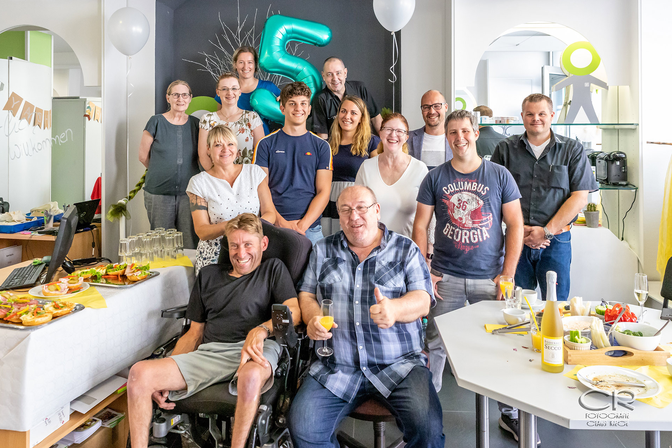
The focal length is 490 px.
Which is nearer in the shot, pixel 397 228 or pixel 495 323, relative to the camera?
pixel 495 323

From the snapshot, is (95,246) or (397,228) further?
(95,246)

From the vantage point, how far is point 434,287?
8.41ft

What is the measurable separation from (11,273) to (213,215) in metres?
1.13

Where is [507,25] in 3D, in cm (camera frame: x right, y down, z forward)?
(137, -159, 388)

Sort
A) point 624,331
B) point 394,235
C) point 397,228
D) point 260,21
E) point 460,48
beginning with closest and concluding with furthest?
point 624,331
point 394,235
point 397,228
point 460,48
point 260,21

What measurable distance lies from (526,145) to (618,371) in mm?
1703

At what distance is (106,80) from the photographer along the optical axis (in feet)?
14.4

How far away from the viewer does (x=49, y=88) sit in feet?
17.3

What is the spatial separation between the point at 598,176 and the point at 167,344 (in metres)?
3.38

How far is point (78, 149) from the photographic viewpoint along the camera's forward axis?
523 centimetres

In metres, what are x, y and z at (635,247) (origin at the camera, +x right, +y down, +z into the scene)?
(2.30, 0.18, 3.73)

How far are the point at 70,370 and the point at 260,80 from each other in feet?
10.2

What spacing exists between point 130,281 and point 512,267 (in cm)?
192

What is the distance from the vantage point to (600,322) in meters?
1.66

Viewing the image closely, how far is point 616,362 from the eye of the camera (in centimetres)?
152

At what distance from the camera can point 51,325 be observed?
185 centimetres

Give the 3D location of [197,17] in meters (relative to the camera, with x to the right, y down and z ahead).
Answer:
(-1.36, -2.02, 4.76)

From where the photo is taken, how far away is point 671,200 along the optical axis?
339 cm

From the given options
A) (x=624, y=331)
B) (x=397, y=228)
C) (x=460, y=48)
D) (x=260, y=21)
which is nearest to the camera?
(x=624, y=331)

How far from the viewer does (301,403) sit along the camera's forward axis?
1.81 m

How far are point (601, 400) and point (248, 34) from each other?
440 centimetres
